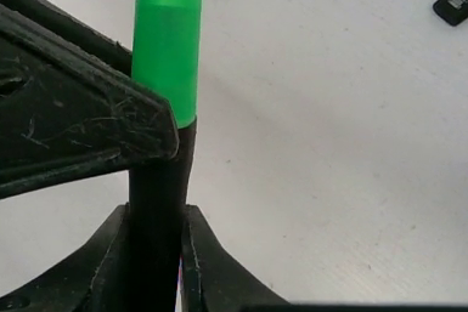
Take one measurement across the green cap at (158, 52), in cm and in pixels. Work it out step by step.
Real size ≈ 1.5 cm
Edges: (132, 51), (197, 54)
Size in pixels = √((197 - 132)² + (54 - 51)²) = 65 px
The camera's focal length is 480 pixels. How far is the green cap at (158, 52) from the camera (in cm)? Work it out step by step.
Distance = focal length · real size / size in pixels = 480 · 1.5 / 65 = 11.1 cm
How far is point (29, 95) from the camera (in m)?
0.104
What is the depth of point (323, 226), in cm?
32.5
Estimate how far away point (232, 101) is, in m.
0.372
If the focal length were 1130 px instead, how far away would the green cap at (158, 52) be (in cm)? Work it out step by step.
Distance = focal length · real size / size in pixels = 1130 · 1.5 / 65 = 26.1 cm
